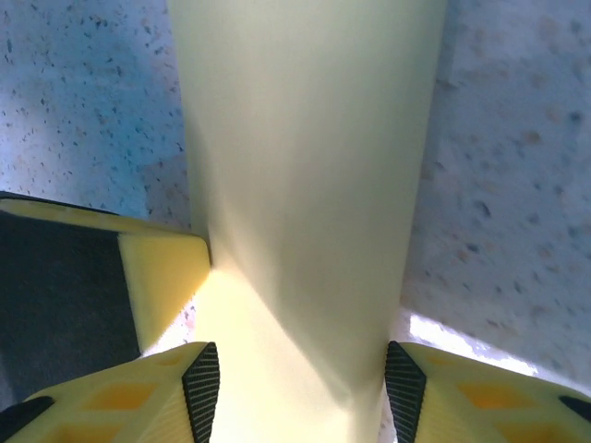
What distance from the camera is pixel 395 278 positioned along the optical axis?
0.310 feet

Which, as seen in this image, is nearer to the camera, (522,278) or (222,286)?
(522,278)

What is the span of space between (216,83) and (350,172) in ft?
0.153

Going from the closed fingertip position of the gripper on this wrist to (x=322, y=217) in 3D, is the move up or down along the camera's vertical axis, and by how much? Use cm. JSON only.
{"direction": "up", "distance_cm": 3.7}

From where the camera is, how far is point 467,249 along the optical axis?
96mm

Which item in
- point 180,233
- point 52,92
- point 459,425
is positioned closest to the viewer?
point 459,425

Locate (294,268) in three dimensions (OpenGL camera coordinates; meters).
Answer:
(-0.001, -0.012, -0.099)

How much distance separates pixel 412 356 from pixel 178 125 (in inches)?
4.20

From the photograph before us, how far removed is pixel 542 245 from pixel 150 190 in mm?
133

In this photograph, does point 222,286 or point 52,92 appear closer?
point 222,286

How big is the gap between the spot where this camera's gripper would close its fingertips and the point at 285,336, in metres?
0.016

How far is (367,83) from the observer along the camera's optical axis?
0.264ft

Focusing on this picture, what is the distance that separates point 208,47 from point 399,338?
10.2 centimetres

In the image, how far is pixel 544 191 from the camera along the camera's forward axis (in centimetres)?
8.5

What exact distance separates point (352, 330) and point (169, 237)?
0.061m

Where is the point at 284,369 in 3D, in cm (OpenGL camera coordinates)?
(-0.4, -4.5, -11.2)

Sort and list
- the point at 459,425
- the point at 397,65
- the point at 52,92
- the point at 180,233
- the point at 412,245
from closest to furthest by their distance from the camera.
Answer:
1. the point at 459,425
2. the point at 397,65
3. the point at 412,245
4. the point at 180,233
5. the point at 52,92

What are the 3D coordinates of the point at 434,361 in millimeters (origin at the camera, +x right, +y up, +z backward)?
(29, -29, -76)

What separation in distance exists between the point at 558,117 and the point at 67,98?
176 millimetres

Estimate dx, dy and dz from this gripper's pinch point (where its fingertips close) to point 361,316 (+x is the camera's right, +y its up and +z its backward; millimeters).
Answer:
(16, 11, -3)

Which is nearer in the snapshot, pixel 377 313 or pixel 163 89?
pixel 377 313

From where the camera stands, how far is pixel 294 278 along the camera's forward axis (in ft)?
0.329

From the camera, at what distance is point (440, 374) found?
0.229 feet

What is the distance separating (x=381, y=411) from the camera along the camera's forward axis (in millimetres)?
108

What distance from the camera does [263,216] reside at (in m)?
0.101

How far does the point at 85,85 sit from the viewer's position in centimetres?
14.6

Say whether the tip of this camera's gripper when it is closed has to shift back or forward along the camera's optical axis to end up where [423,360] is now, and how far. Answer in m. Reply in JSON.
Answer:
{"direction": "back", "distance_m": 0.017}
